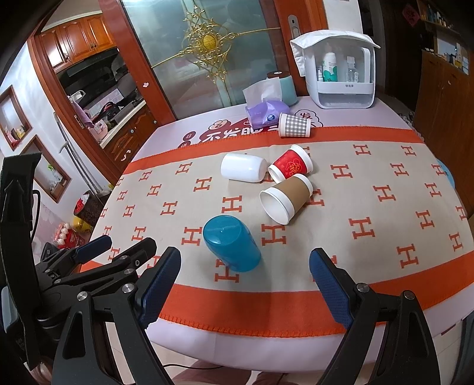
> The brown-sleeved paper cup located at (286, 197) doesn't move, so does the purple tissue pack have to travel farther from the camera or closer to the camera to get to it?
Closer.
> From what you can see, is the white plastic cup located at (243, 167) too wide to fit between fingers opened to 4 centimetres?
Yep.
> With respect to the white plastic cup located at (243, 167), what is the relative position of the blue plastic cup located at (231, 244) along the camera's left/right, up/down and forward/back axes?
1.6 centimetres left, 13.6 centimetres down, 16.9 centimetres back.
